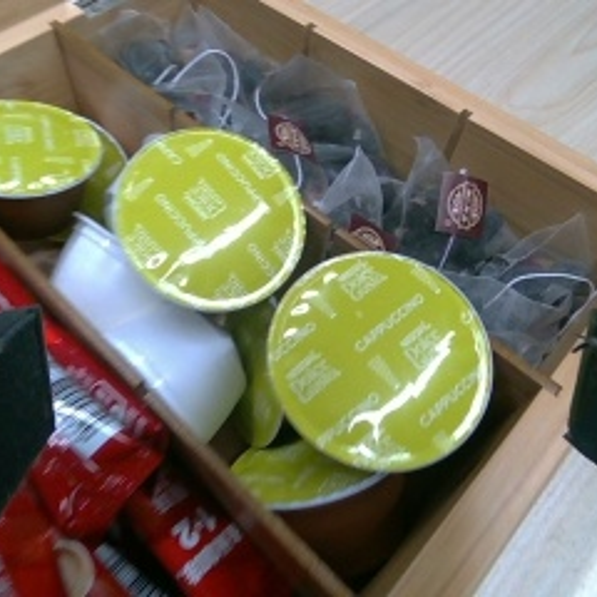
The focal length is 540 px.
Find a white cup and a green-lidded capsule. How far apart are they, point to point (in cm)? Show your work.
White cup: at (148, 332), depth ≈ 15.9 cm
Green-lidded capsule: at (381, 344), depth ≈ 12.8 cm
Offset across the image ≈ 6.2 cm
Depth offset = 15.9 − 12.8 = 3.1 cm
Total distance = √(offset across the image² + depth offset²) = √(6.2² + 3.1²) = 6.9 cm
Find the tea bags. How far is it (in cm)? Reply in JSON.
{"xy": [431, 217], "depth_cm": 18.7}
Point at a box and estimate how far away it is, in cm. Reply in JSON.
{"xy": [533, 481], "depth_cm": 11.7}
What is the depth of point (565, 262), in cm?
17.4
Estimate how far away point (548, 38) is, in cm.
33.5
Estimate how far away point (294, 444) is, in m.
0.158
